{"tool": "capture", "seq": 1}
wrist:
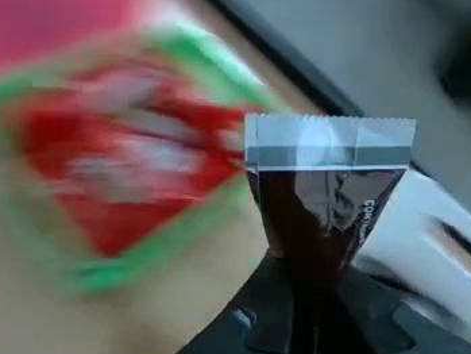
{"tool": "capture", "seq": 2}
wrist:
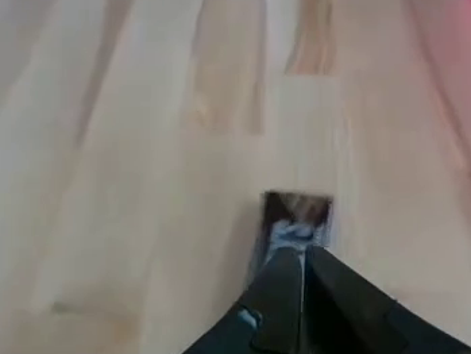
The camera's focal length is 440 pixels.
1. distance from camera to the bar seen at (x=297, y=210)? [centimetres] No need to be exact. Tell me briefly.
Close to 18 centimeters.
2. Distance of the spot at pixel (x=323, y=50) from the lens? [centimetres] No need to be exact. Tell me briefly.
That's 26 centimeters.
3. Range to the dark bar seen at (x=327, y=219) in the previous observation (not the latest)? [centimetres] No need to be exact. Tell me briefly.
It's about 8 centimeters away.
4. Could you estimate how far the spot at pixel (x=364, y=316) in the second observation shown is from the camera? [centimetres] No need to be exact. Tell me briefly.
The spot at pixel (x=364, y=316) in the second observation shown sits about 7 centimeters away.
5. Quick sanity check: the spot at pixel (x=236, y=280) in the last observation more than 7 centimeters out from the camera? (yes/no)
yes
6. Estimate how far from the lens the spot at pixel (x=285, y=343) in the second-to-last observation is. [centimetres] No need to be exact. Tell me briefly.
The depth is 6 centimeters.
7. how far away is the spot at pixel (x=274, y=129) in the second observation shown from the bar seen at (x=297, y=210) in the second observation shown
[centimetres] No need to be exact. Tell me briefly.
It comes to 5 centimeters.
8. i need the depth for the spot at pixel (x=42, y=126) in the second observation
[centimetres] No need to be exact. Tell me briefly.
Depth: 22 centimeters.
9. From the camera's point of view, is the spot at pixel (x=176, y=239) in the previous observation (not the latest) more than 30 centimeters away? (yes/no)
no
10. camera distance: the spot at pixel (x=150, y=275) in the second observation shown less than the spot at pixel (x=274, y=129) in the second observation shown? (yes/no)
yes
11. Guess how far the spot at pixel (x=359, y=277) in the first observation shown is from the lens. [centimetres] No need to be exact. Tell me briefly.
Close to 8 centimeters.
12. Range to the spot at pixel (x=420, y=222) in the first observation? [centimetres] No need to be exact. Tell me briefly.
That's 26 centimeters.
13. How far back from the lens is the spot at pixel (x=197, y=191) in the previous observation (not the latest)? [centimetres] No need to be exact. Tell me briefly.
24 centimeters from the camera.
